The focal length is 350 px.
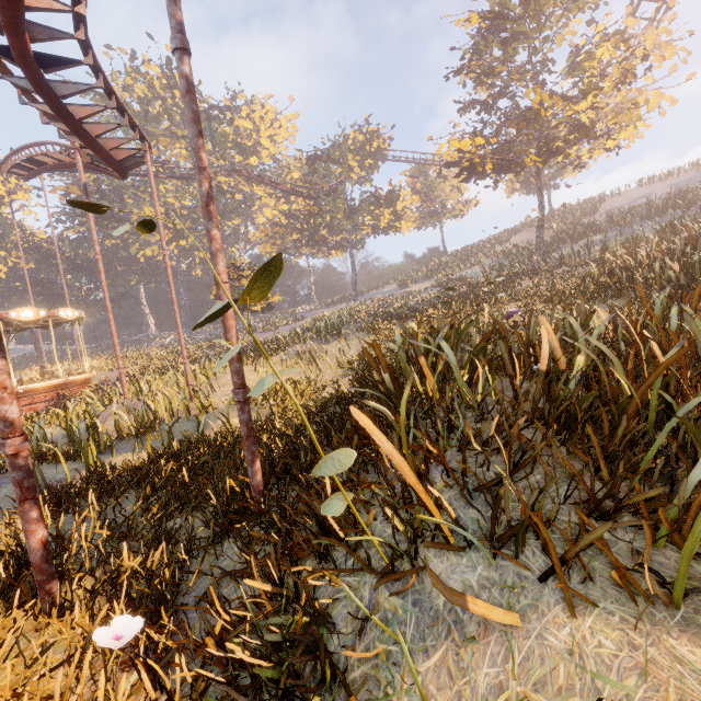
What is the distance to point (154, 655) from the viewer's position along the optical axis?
297 centimetres

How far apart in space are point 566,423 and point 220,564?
12.5 ft

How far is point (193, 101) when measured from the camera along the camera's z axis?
13.0 ft

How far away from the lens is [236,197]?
46.3 m

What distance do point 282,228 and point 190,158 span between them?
1530cm

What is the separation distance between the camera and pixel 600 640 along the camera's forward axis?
1.43 metres

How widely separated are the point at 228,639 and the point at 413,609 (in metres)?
1.40

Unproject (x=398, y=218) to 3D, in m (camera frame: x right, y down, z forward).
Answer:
(5.26, -14.58, 38.72)

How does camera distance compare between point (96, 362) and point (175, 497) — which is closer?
point (175, 497)

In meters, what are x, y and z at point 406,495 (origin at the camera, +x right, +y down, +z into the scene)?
(0.43, 1.11, 2.67)

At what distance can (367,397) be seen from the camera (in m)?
5.88

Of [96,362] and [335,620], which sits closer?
[335,620]

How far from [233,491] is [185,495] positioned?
911mm

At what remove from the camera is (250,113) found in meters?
47.4

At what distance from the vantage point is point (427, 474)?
260 centimetres

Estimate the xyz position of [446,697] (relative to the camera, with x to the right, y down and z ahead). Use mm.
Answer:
(450, 1628, 1646)

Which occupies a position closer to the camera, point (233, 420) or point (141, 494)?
point (141, 494)

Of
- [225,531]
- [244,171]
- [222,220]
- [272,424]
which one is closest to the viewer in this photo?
[225,531]

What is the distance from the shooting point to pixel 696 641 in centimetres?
140

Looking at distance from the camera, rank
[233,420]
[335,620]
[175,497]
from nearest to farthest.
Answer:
[335,620] < [175,497] < [233,420]

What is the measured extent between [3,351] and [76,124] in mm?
9647

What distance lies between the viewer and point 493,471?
2461 millimetres

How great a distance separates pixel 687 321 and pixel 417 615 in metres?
2.90
